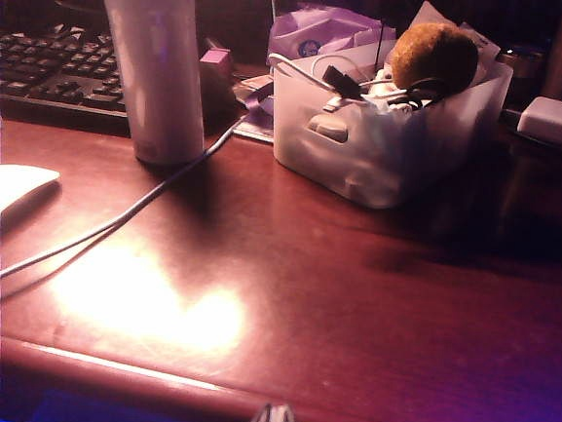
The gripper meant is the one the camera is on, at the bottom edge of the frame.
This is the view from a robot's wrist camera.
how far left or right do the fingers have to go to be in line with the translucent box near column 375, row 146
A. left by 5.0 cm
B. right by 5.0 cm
B. right by 5.0 cm
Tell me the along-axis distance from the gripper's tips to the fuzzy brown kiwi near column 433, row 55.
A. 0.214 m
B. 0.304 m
B. 0.304 m
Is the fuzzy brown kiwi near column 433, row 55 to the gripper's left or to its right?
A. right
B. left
A. right
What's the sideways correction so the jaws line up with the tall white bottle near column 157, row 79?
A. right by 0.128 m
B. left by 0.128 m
B. left by 0.128 m
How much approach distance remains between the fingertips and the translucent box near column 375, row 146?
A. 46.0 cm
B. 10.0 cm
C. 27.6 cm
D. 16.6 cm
C. 27.6 cm
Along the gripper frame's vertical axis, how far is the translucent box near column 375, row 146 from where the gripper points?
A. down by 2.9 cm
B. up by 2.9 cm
A. down by 2.9 cm
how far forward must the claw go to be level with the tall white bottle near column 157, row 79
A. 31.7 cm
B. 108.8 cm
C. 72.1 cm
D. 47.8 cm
A. 31.7 cm
